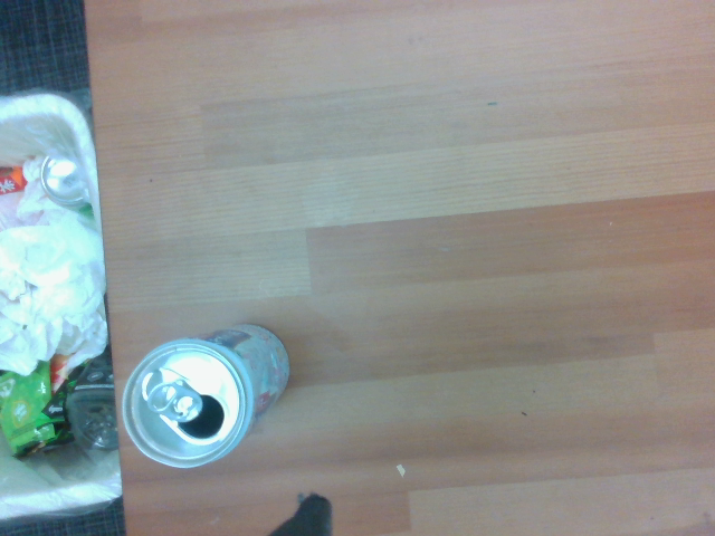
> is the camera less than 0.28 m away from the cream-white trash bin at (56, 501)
No
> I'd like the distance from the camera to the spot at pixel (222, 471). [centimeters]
44.3 cm.
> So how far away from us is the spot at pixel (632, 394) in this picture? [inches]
17.3 in, roughly.
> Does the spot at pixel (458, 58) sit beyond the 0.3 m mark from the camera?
Yes
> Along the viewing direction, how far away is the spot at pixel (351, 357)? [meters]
0.444 m or so.
